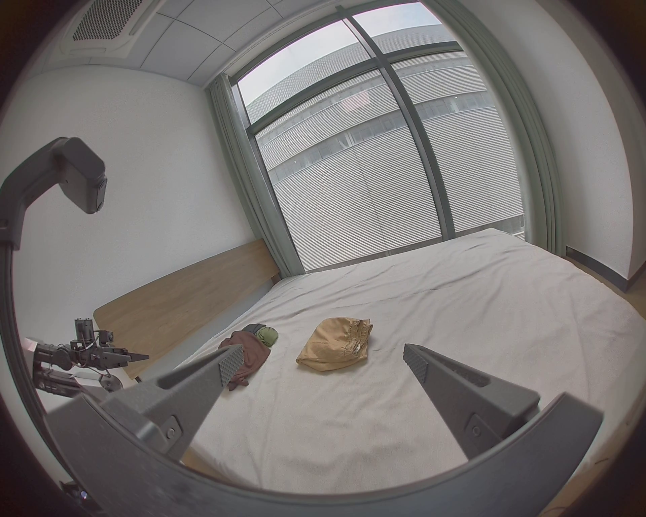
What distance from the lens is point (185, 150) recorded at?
3.716ft

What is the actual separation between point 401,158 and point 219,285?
174.0 cm

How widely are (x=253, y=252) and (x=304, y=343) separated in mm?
1116

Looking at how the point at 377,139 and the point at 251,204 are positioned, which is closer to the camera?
the point at 377,139

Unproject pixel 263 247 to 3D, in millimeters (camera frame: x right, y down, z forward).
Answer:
(-581, -109, 1686)

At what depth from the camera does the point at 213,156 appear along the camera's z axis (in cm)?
141.3

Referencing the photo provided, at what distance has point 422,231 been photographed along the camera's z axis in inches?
53.23

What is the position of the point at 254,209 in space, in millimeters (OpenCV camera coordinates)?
(-667, -482, 1607)

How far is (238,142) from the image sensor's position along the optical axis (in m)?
1.419

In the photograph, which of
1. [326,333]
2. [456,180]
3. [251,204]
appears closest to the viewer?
[326,333]

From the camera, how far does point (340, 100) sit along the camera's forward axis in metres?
1.228

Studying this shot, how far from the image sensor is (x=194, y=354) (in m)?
0.762

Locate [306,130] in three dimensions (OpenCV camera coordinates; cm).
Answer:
(-15.0, -121.0, 141.2)

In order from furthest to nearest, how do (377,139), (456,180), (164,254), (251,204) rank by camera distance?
1. (251,204)
2. (377,139)
3. (456,180)
4. (164,254)

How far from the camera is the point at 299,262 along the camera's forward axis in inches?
68.00

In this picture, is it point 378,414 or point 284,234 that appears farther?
point 284,234

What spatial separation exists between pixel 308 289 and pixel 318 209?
771 mm

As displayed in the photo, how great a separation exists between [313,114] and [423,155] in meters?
1.056

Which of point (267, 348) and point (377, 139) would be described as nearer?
point (267, 348)

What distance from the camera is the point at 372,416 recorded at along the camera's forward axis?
30.6 cm

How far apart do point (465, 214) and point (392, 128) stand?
91.5 cm

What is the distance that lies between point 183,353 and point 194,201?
1.124 meters

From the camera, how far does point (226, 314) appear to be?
45.06 inches
